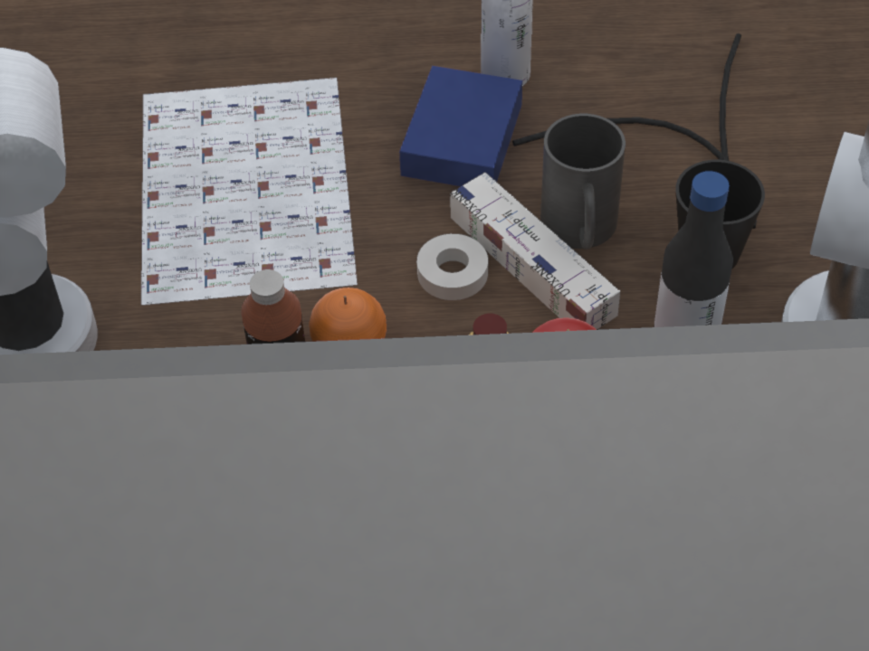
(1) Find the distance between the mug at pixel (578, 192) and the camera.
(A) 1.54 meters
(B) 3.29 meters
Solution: A
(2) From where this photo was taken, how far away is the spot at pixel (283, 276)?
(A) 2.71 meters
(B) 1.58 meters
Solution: B
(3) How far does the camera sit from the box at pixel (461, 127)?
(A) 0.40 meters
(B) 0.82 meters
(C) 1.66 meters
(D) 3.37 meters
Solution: C
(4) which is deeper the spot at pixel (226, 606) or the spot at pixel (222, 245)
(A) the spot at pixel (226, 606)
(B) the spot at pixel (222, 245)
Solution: B
